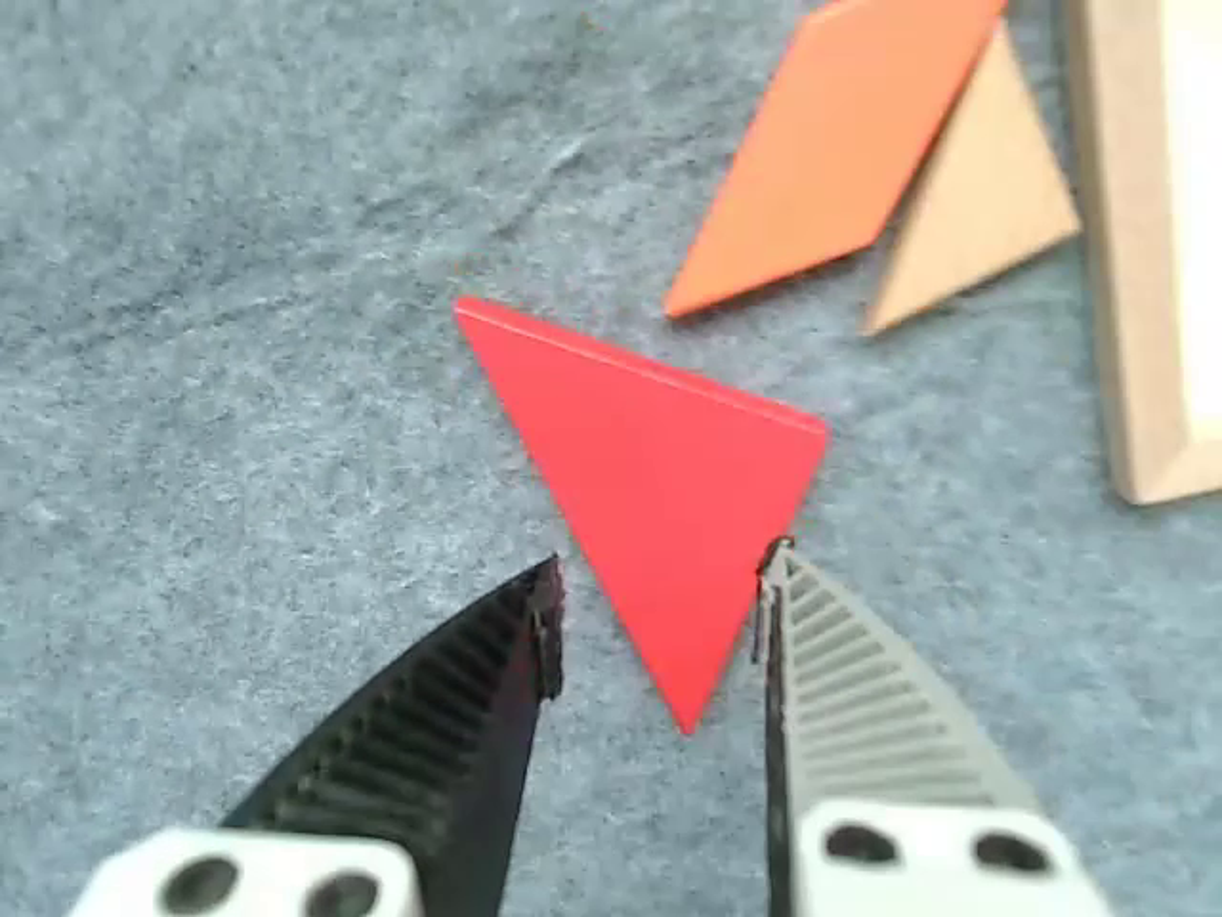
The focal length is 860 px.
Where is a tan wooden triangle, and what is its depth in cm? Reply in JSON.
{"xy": [990, 201], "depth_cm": 13.0}
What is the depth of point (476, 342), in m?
0.15
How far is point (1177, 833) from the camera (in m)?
0.18
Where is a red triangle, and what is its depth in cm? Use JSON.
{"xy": [676, 472], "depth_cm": 15.2}
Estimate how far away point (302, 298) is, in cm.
15.4
